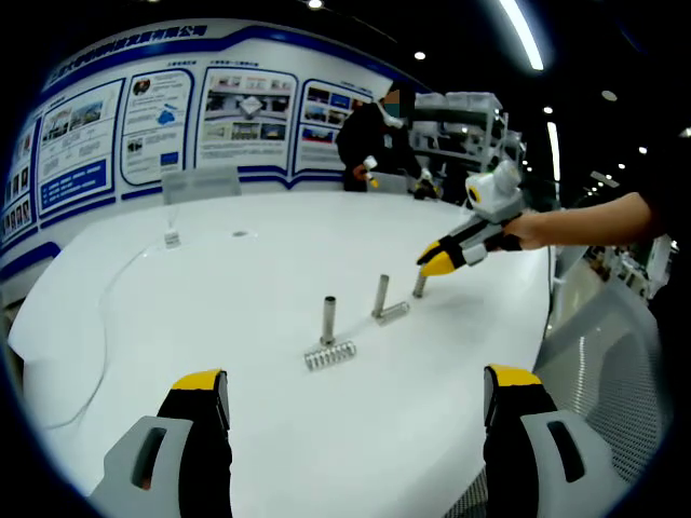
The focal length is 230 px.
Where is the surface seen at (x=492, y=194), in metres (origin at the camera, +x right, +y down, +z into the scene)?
(0.182, -0.090, 0.247)

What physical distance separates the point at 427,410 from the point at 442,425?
0.071 feet

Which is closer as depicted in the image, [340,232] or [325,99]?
[340,232]

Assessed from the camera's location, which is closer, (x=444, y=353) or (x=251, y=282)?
(x=444, y=353)

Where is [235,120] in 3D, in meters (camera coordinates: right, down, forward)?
(-1.066, -1.318, 1.592)

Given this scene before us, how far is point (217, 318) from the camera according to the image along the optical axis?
242 millimetres

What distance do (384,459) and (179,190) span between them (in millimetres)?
1167

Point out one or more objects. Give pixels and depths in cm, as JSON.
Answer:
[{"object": "table", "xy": [281, 259], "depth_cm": 41.3}]

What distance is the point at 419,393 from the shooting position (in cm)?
18.8

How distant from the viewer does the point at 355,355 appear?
9.00 inches

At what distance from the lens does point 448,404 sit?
17.5 centimetres

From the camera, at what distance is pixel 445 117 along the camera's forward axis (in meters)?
2.255

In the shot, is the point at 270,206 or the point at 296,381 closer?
the point at 296,381

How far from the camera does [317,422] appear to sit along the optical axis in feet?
0.500

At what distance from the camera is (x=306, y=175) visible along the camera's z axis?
7.672ft

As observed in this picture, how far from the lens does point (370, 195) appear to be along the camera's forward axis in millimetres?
1311

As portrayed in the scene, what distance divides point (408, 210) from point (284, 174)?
1.659 meters

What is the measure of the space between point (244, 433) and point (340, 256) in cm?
36.6
